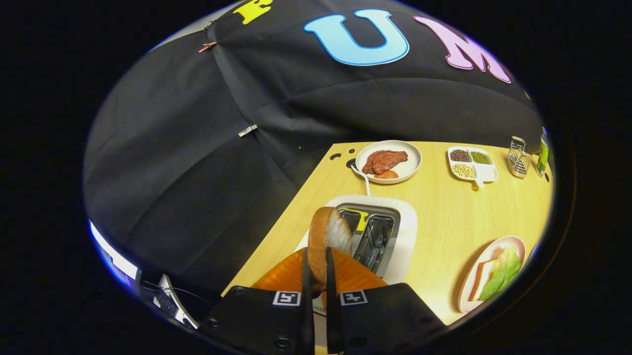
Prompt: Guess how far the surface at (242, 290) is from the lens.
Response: 6.1 cm

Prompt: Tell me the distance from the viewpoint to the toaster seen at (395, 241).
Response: 13.0 cm

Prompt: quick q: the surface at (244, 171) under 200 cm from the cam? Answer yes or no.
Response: yes

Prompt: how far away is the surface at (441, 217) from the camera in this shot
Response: 27.2 cm

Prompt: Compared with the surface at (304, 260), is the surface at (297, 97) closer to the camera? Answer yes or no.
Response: no

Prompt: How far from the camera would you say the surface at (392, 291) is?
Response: 6.1 cm

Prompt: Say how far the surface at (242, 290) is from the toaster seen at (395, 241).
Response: 13.1 cm

